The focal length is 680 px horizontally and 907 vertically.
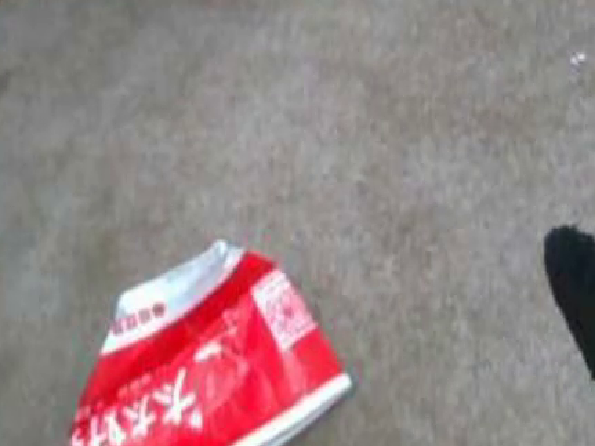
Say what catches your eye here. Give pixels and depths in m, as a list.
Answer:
- packet (205, 399): 0.377 m

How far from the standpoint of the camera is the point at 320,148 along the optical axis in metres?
0.51

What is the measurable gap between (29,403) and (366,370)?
222 millimetres

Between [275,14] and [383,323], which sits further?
[275,14]

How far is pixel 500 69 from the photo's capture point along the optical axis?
1.694ft

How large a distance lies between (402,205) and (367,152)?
48 millimetres

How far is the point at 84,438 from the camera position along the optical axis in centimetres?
37.0

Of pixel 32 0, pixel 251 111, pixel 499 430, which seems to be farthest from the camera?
pixel 32 0

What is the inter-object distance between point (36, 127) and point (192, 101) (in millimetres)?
156

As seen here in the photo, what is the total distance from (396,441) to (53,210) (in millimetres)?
318

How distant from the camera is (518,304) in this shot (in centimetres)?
40.1

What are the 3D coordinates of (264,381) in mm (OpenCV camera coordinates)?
(-19, 67, 379)

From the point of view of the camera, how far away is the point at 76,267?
0.49 metres

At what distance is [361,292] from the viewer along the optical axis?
1.403ft

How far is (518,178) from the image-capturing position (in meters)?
0.45

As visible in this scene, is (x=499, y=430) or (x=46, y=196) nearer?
(x=499, y=430)

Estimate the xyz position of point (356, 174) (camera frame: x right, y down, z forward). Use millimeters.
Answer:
(41, -25, 486)

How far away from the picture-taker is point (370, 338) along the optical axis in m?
0.41
